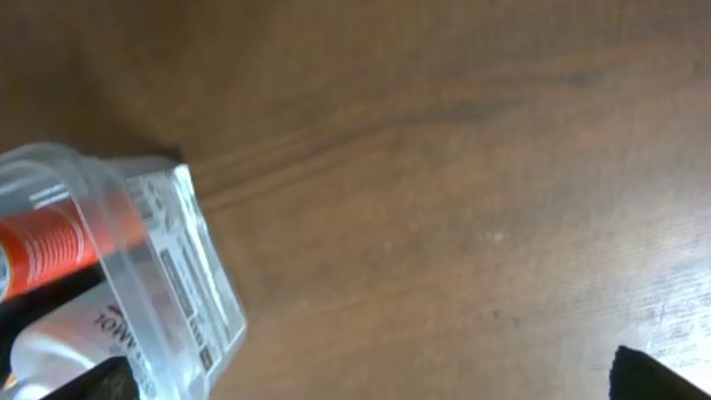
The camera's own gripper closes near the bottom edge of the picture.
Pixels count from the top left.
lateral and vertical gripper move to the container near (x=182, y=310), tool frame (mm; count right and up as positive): (-72, -62)
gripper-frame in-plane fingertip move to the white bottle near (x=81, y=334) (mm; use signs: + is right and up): (-105, -60)
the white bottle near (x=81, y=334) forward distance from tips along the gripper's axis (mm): 86
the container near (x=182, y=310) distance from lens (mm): 216
